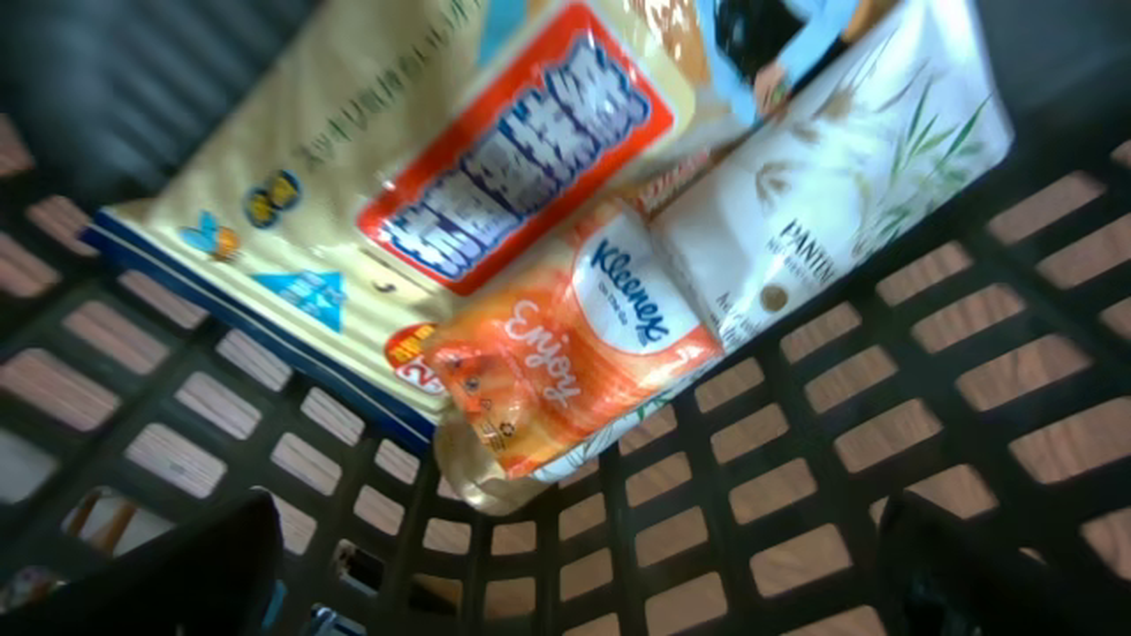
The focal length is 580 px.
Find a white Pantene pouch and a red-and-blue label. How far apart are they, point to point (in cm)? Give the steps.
White Pantene pouch: at (893, 131), depth: about 16.4 cm
Red-and-blue label: at (571, 113), depth: about 15.2 cm
Gap in the image plane: about 9.3 cm
Depth gap = 16.4 - 15.2 = 1.2 cm
Total distance = sqrt(gap in the image plane^2 + depth gap^2) = sqrt(9.3^2 + 1.2^2) = 9.4 cm
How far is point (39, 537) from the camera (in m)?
0.138
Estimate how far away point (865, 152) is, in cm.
16.4
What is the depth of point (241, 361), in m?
0.202
